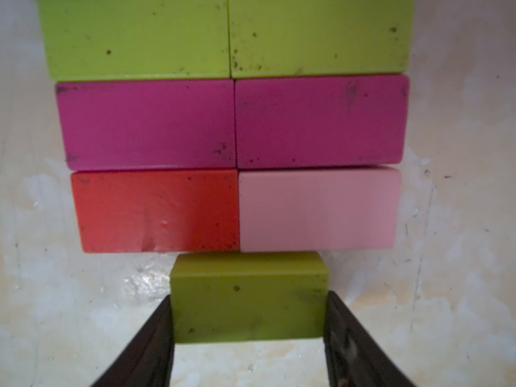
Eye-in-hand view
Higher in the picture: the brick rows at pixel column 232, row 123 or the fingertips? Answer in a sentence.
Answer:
In the picture, the brick rows at pixel column 232, row 123 appears higher than the fingertips.
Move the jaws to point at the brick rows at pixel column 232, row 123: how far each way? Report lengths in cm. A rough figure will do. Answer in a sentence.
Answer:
Move 0 cm to the left and 7 cm up.
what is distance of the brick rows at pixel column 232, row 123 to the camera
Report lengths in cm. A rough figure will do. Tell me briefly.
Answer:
8 cm or so.
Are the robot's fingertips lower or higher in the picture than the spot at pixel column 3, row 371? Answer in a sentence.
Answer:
The robot's fingertips are higher in the picture.
